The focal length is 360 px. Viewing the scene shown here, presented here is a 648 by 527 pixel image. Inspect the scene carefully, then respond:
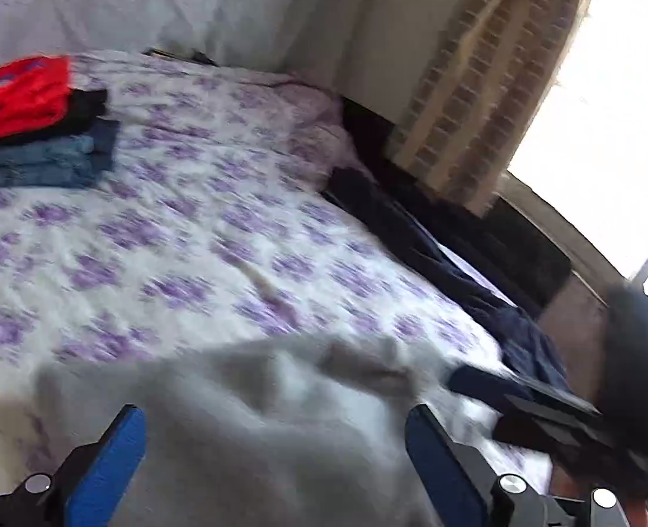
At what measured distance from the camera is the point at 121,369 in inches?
6.48

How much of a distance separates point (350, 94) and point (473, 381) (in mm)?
998

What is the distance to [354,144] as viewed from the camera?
89.2cm

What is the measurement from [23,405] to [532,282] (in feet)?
3.267

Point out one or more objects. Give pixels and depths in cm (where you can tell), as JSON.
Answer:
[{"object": "floral bedspread", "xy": [89, 281], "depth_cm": 25.6}, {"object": "curtained window", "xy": [631, 104]}]

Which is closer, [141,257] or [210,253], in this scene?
[141,257]

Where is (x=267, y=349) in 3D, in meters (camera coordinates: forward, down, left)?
(0.202, 0.049, 0.032)

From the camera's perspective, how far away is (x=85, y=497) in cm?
5.5

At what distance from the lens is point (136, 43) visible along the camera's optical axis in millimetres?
528

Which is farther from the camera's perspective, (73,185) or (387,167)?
(387,167)

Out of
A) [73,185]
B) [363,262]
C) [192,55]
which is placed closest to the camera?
[73,185]

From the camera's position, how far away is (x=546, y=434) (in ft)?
0.371

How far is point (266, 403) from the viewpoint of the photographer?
0.177m

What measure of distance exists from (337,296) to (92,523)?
0.371m

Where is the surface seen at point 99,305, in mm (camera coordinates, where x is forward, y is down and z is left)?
(243, 28, 175)

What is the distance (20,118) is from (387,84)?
91.0cm

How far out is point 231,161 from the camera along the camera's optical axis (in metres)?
0.594

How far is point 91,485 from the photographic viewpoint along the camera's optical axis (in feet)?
0.195
